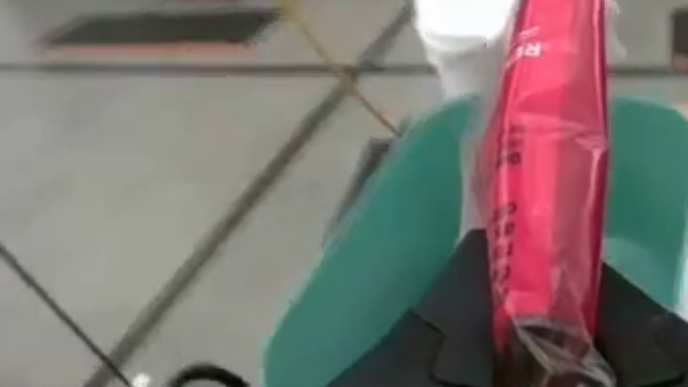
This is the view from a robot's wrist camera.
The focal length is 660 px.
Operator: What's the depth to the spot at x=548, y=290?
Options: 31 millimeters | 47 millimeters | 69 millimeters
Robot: 69 millimeters
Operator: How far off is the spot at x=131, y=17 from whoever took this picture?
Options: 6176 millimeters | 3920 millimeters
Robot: 3920 millimeters
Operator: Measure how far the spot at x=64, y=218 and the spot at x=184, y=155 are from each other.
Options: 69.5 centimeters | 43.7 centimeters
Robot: 43.7 centimeters
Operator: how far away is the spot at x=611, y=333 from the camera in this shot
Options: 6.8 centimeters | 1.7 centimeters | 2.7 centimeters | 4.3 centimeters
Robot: 6.8 centimeters
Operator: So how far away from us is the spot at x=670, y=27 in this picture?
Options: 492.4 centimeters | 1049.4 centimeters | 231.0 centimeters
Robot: 231.0 centimeters
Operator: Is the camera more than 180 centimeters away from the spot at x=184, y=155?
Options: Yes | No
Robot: Yes
